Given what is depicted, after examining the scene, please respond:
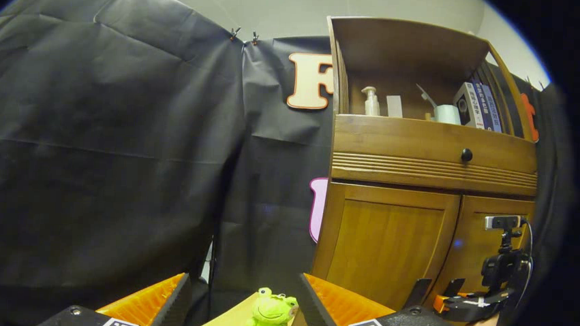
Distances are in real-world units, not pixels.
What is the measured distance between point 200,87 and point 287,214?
2.048 ft

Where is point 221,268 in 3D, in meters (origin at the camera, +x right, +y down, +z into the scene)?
(-0.251, 0.466, 0.721)

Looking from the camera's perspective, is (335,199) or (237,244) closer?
(335,199)

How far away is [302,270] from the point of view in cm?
79.1

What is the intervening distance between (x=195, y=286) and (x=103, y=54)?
972 millimetres

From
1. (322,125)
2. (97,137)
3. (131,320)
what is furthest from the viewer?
(322,125)

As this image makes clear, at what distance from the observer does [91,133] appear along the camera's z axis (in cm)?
35.4

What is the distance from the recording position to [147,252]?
1.507ft

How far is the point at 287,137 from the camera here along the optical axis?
0.873 meters

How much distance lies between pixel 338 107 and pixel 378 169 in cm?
18.1

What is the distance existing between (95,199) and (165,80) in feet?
1.445

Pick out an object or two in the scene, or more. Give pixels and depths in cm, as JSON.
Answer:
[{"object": "cabinet", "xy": [427, 168], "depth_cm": 36.4}, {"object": "frog", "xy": [272, 316], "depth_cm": 47.7}]

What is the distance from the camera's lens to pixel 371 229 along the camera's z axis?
386 mm

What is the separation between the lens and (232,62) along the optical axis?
845 mm

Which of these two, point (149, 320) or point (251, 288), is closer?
point (149, 320)

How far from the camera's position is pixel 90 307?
262 mm

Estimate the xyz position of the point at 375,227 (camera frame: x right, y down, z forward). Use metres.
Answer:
(0.172, 0.136, 0.385)

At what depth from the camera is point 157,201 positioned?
1.679 feet
